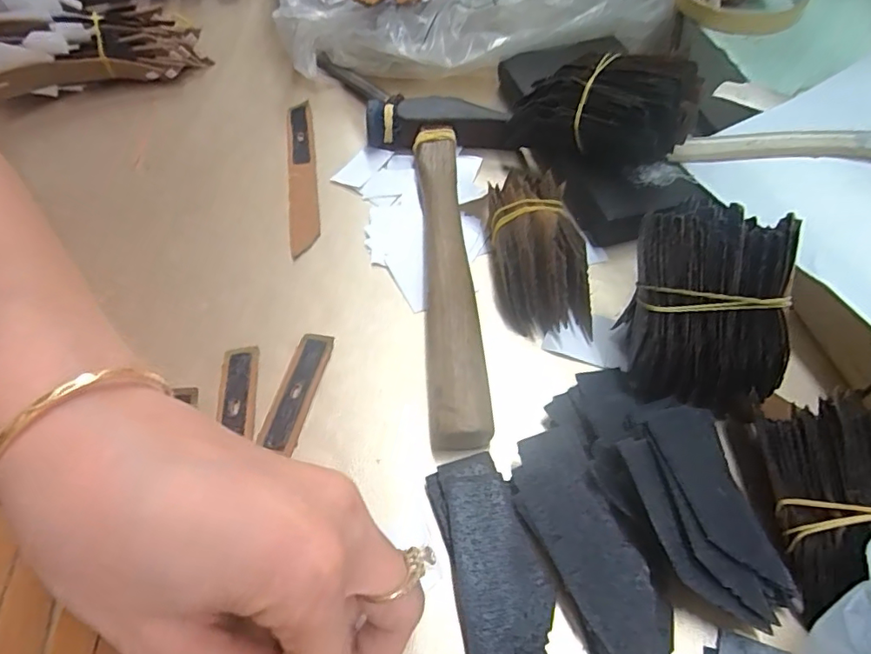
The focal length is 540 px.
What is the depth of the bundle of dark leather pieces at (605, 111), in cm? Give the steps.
Edges: (513, 109), (696, 114)
True span ≈ 9.5 cm
Apparent span = √((696 − 513)² + (114 − 109)²) = 183 px
Distance = focal length × true span ÷ apparent span = 540 × 9.5 ÷ 183 = 28.0 cm
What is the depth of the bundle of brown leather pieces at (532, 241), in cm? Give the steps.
Edges: (525, 162), (543, 335)
True span ≈ 8.5 cm
Apparent span = √((543 − 525)² + (335 − 162)²) = 174 px
Distance = focal length × true span ÷ apparent span = 540 × 8.5 ÷ 174 = 26.4 cm
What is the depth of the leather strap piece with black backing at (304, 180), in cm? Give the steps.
Edges: (301, 103), (305, 252)
True span ≈ 8.9 cm
Apparent span = √((305 − 301)² + (252 − 103)²) = 149 px
Distance = focal length × true span ÷ apparent span = 540 × 8.9 ÷ 149 = 32.3 cm
